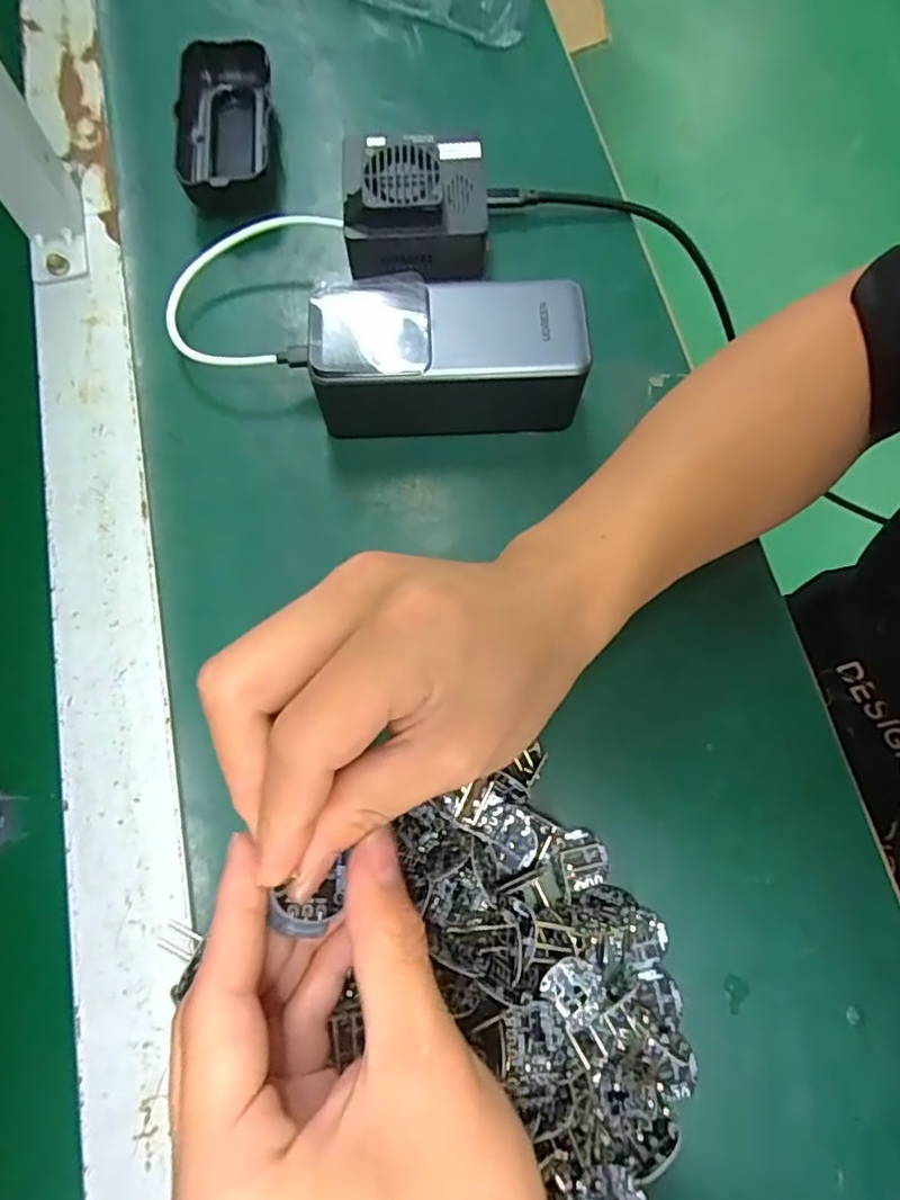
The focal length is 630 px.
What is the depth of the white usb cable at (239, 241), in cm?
33.7
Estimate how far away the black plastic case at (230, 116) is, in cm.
37.3
